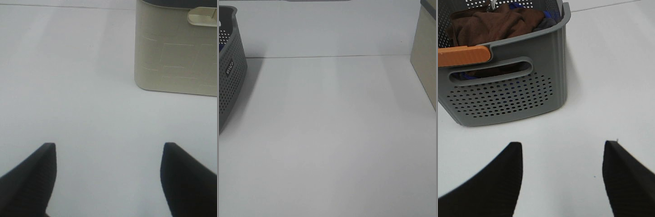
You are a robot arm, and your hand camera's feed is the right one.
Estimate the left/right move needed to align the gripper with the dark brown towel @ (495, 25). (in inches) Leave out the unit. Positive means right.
-4.6

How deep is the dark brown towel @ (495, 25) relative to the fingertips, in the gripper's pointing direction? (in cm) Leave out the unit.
33.8

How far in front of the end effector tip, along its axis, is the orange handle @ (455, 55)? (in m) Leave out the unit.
0.191

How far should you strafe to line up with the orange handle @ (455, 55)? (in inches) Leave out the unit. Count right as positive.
-5.3

